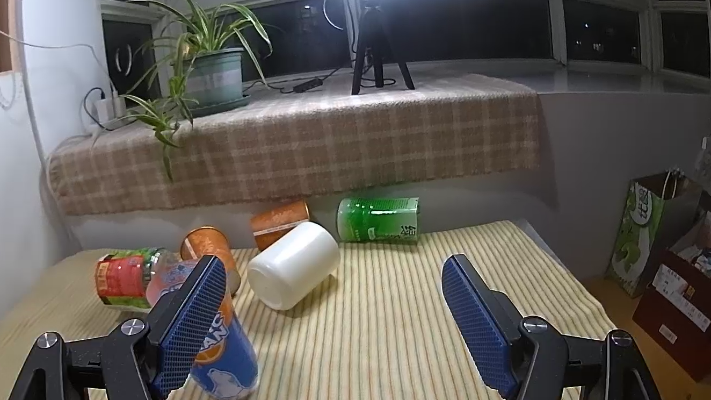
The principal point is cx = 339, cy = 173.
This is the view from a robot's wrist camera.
How is the white cup positioned relative to the camera? Give its x, y, z in m, where the axes are x right, y down, z forward.
(-0.044, 0.101, 0.331)

